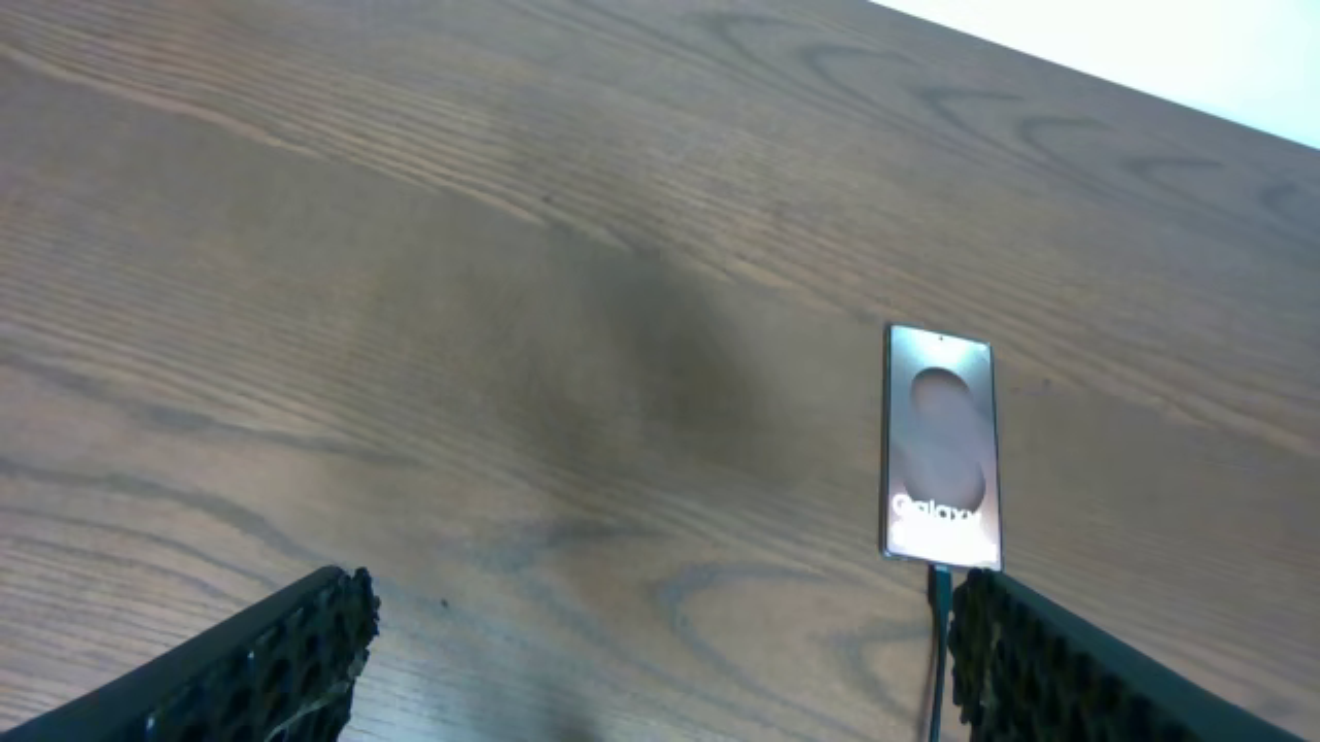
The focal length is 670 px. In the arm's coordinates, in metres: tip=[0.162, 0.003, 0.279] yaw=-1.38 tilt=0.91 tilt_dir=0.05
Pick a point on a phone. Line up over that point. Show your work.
Phone: pixel (943, 442)
Where the gripper would land: (565, 663)
Offset right in the picture: about 0.237 m
Offset up in the picture: about 0.136 m
Picture right, in the arm's axes = (cos(yaw), sin(yaw)) = (cos(-1.38), sin(-1.38)) = (0.190, -0.982)
Picture up, in the arm's axes = (-sin(yaw), cos(yaw)) = (0.982, 0.190)
Move = offset right * picture right + offset up * picture up = 0.237 * (0.190, -0.982) + 0.136 * (0.982, 0.190) = (0.179, -0.207) m
Target = tip + move = (0.162, 0.003) + (0.179, -0.207) = (0.341, -0.204) m
Distance to move = sqrt(0.179^2 + (-0.207)^2) = 0.274 m
Lined up already (within 0.02 m)? 0.274 >= 0.02, so no
